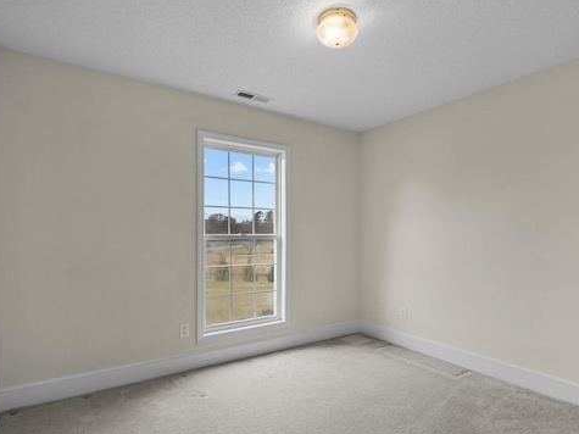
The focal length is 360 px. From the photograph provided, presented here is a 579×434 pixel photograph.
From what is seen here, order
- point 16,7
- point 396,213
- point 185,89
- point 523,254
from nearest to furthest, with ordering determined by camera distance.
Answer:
point 16,7, point 523,254, point 185,89, point 396,213

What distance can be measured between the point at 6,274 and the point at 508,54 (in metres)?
4.04

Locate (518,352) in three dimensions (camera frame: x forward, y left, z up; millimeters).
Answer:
(2927, -1981, -1174)

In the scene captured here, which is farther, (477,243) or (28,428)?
(477,243)

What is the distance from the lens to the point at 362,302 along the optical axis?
182 inches

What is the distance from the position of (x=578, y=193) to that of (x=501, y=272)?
0.89m

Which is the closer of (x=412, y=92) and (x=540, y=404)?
(x=540, y=404)

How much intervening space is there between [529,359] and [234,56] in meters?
3.43

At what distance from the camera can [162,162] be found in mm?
3395

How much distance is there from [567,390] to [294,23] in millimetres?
3336

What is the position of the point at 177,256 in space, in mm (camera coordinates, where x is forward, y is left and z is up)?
(3431, 1035, -374)

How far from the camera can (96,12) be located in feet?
7.67

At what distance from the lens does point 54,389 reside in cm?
284

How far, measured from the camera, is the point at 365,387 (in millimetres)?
2960

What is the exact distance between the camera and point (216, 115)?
3.70m

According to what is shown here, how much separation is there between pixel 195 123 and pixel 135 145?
596 mm

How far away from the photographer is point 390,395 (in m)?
2.79

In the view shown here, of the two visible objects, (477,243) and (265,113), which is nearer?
(477,243)

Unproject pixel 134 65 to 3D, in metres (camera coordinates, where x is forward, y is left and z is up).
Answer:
(3.02, 1.23, 1.21)

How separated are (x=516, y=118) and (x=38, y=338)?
168 inches

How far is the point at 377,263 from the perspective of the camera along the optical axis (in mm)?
4431

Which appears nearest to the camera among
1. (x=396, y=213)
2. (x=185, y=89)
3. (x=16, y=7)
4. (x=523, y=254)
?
(x=16, y=7)

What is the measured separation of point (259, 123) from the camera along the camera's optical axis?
3.96 m
